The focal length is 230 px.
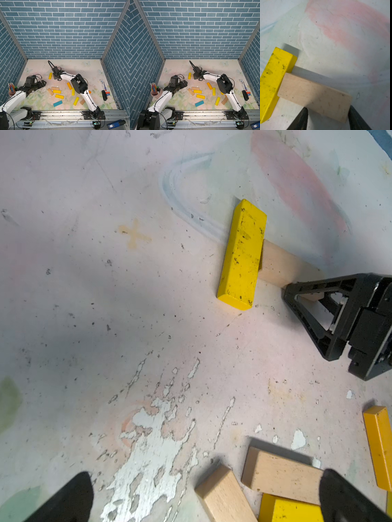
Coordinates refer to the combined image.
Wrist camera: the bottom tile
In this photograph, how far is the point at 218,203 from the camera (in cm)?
21.9

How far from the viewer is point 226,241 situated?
21.7 centimetres

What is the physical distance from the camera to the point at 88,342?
153mm

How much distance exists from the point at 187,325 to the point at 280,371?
10.7 centimetres

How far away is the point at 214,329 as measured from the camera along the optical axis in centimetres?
19.7

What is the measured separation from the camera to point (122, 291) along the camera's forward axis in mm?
168

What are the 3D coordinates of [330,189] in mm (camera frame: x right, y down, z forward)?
(180, -169, 312)

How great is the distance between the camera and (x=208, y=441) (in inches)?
7.04

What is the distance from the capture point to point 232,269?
200 millimetres

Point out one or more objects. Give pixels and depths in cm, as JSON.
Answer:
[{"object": "tan block", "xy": [278, 266], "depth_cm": 22.2}]

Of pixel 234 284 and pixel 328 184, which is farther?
pixel 328 184

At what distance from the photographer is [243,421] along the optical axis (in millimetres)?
196

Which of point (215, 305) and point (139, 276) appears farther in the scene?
point (215, 305)

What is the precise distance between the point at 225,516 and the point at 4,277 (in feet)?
0.69

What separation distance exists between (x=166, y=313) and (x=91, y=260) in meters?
0.06

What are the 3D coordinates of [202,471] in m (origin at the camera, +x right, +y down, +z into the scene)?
(0.005, 0.106, 0.174)

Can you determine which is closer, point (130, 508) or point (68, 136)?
point (130, 508)

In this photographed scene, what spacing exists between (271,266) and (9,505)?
24.2 centimetres
